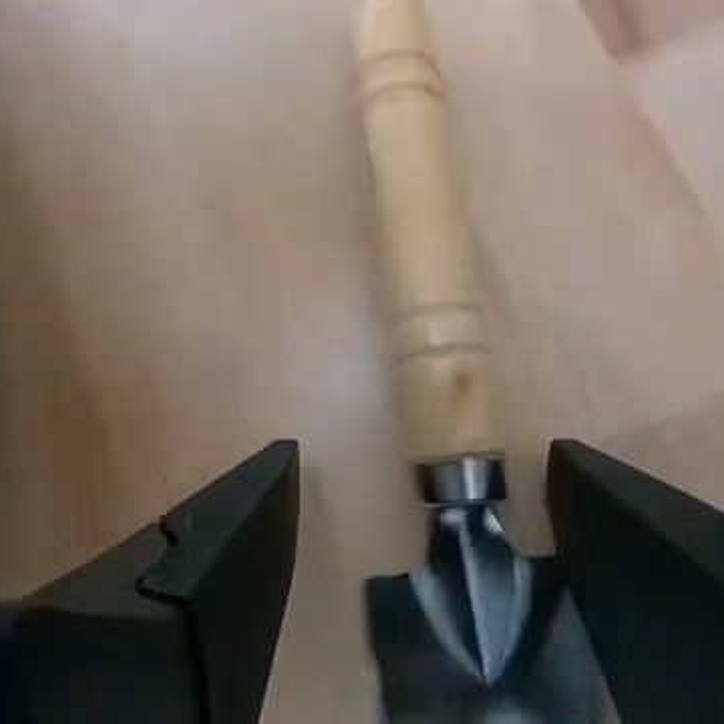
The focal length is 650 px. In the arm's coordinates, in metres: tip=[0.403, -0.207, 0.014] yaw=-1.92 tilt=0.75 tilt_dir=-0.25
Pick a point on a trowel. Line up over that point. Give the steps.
Trowel: at (425, 302)
Where the gripper would land: (424, 480)
Offset right in the picture ≈ 0.001 m
Offset up in the picture ≈ 0.027 m
Picture right, in the arm's axes = (cos(yaw), sin(yaw)) = (cos(-1.92), sin(-1.92)) = (-0.342, -0.940)
Picture up, in the arm's axes = (-sin(yaw), cos(yaw)) = (0.940, -0.342)
Move = offset right * picture right + offset up * picture up = 0.001 * (-0.342, -0.940) + 0.027 * (0.940, -0.342) = (0.025, -0.010) m
Goal = tip + move = (0.403, -0.207) + (0.025, -0.010) = (0.428, -0.217) m
Length of the move = sqrt(0.025^2 + (-0.010)^2) = 0.027 m
Lined up before moving (within 0.02 m)? 0.027 >= 0.02, so no
